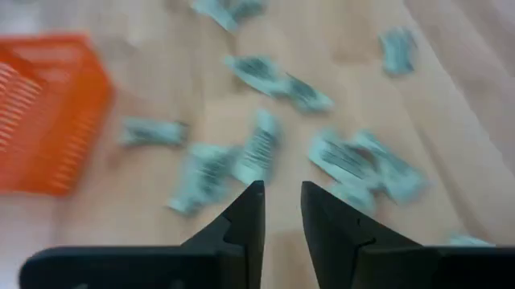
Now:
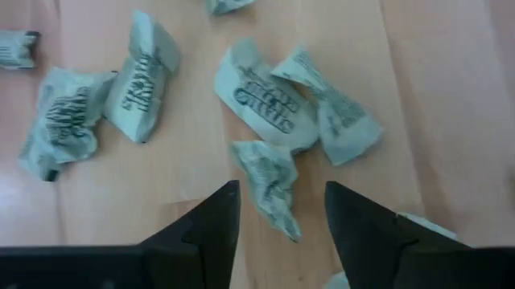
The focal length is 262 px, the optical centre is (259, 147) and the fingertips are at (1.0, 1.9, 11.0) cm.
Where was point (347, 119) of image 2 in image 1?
[402, 171]
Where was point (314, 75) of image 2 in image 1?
[377, 144]
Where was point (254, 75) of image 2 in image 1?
[335, 145]
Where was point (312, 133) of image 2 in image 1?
[378, 180]
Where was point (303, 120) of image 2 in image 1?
[371, 172]
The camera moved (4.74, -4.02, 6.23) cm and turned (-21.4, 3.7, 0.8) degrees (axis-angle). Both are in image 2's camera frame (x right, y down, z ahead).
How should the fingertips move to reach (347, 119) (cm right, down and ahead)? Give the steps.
In image 1: (402, 171)
Lens distortion: small
Corrected for the turn = (402, 171) rotated by (21.4, -3.7, -0.8) degrees = (385, 70)
Disparity in y = 70 - 119 = -49 px
Pixels from centre = 70 - 147 = -77 px
Depth = (focal length * move down - pixels from centre * move ahead) / disparity = (262 * (-4.02) - (-77) * 6.23) / (-49) = (-1053.24 - (-479.71)) / (-49) = -573.53 / (-49) = 11.7 cm
Right of the camera = (x - centre x) * depth / focal length = (347 - 259) * 11.7 / 262 = 3.9 cm
Down from the camera = (y - centre y) * depth / focal length = (119 - 147) * 11.7 / 262 = -1.3 cm
Offset = (right, down, depth) - fingertips = (3.9, -1.3, 11.7) - (1.0, 1.9, 11.0) = (2.9, -3.2, 0.7) cm
Between the fingers? no
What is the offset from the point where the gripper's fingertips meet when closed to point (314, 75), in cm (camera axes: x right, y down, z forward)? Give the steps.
In image 1: (377, 144)
Lens distortion: small
Corrected for the turn = (377, 144) rotated by (21.4, -3.7, -0.8) degrees = (365, 41)
Disparity in x = 365 - 314 = 51 px
Pixels from centre = 365 - 259 = 106 px
Depth = (focal length * move right - pixels from centre * move ahead) / disparity = (262 * 4.74 - 106 * 6.23) / 51 = (1241.88 - 660.38) / 51 = 581.5 / 51 = 11.4 cm
Right of the camera = (x - centre x) * depth / focal length = (314 - 259) * 11.4 / 262 = 2.4 cm
Down from the camera = (y - centre y) * depth / focal length = (75 - 147) * 11.4 / 262 = -3.1 cm
Offset = (right, down, depth) - fingertips = (2.4, -3.1, 11.4) - (1.0, 1.9, 11.0) = (1.4, -5.0, 0.4) cm
Between the fingers? no
